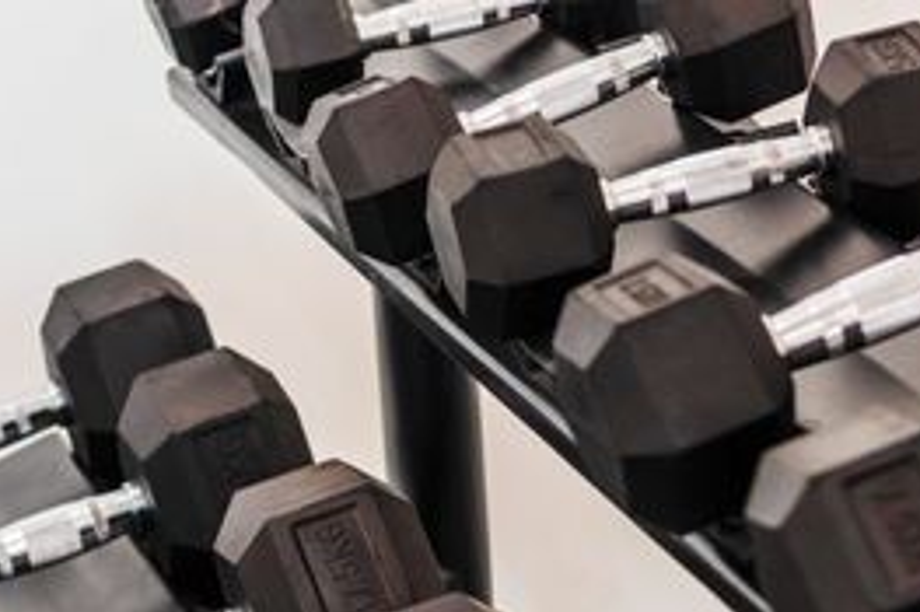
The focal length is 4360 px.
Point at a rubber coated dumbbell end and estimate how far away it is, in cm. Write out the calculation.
Position in the image: (673, 389)
Edge pixels: (631, 267), (715, 519)
Apparent size = √((715 - 631)² + (519 - 267)²) = 266 px
Actual size ≈ 10.5 cm
Depth = focal length × actual size / apparent size = 4360 × 10.5 / 266 = 172.1 cm
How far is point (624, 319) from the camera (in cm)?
173.7
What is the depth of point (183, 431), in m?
2.127
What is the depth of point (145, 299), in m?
2.305
